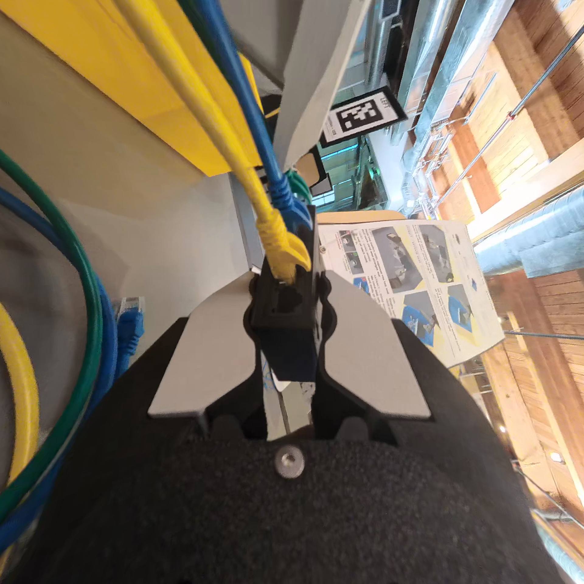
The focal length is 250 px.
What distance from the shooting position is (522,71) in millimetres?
2559

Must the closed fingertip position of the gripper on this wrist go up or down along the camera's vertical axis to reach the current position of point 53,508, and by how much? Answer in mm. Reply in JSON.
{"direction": "down", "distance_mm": 50}

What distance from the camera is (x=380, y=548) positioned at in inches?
1.54

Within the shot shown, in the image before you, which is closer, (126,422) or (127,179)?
(126,422)

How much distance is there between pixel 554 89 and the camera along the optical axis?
2464mm

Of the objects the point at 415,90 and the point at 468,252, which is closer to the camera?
the point at 468,252

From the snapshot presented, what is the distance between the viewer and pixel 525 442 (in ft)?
13.90

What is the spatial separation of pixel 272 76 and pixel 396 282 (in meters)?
0.40

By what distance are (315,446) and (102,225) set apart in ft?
0.61

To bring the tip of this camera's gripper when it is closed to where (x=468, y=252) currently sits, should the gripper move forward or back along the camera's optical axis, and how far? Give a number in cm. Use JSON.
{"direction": "forward", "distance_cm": 42.6}

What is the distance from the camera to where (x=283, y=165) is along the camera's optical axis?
0.10m

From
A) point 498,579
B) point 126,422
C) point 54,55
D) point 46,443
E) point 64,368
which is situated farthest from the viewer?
point 54,55

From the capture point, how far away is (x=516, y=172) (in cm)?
319.1

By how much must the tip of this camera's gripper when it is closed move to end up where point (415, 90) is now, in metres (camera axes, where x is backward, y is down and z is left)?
(-3.820, -3.245, -1.996)

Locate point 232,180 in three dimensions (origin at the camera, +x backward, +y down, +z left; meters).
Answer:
(-0.489, -0.223, 0.118)

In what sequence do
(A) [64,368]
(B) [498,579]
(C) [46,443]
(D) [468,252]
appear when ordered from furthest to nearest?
(D) [468,252] → (A) [64,368] → (C) [46,443] → (B) [498,579]

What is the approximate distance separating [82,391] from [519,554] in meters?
0.14

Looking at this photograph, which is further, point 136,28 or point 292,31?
point 292,31

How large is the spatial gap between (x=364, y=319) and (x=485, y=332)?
21.92 inches

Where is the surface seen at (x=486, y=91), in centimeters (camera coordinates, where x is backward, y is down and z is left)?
(-324.0, -264.9, -257.3)

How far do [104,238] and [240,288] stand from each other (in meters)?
0.12

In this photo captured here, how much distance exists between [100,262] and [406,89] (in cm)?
539.3

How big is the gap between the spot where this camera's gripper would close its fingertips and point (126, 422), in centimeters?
10.1

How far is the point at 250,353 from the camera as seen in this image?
0.255 ft

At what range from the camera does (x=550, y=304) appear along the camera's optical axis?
3.21 meters

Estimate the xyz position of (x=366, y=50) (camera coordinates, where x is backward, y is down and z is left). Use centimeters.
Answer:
(-494.7, -487.9, -150.8)

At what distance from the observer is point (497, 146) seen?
3.38 m
